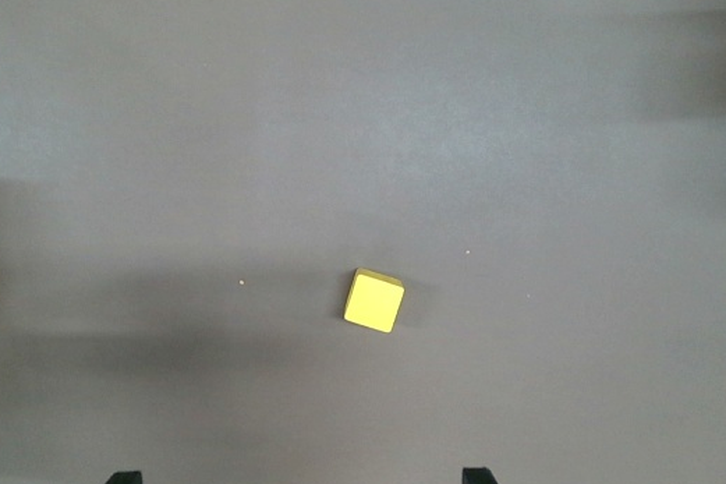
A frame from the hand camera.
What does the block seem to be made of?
Probably painted wood or plastic

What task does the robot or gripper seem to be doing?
It seems to be getting ready to pick up a small block from a flat surface.

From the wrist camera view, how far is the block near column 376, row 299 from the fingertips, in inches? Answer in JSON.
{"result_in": 15.4}

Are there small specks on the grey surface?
Yes, there are a few tiny light specks on it.

